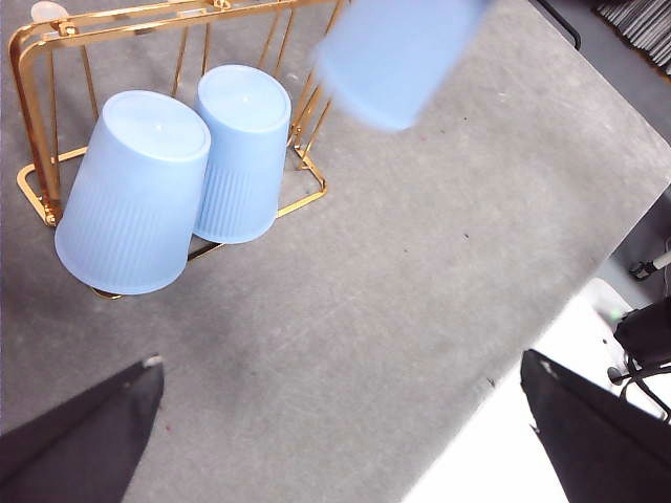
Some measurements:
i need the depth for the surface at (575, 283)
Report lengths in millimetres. 547 mm.
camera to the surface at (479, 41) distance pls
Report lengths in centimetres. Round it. 73 cm.
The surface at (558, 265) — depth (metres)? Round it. 0.55 m.
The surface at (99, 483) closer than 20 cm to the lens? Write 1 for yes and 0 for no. 1
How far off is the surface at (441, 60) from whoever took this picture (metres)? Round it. 0.19 m.
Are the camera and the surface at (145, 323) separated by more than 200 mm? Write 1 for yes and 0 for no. 1
